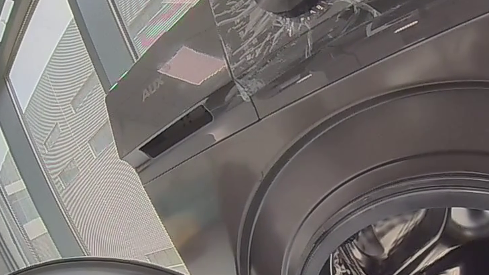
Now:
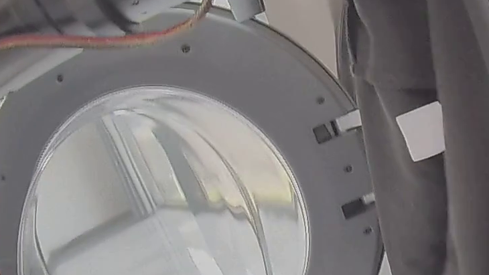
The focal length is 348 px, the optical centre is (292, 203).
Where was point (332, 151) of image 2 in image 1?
out of view
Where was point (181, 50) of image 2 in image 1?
out of view
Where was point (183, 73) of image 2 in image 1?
out of view
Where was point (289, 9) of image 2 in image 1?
[192, 240]
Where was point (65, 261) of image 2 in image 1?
out of view
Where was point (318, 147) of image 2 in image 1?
out of view
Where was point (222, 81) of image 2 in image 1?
out of view
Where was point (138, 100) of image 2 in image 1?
out of view
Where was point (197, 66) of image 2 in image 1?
out of view
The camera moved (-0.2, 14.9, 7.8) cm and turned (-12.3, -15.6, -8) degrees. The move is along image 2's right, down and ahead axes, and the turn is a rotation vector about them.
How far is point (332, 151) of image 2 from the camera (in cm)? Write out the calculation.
In image 1: out of view, so can't triangulate
Estimated depth ≈ 30.7 cm
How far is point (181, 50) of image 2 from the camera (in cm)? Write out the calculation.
In image 1: out of view, so can't triangulate
Estimated depth ≈ 28.2 cm
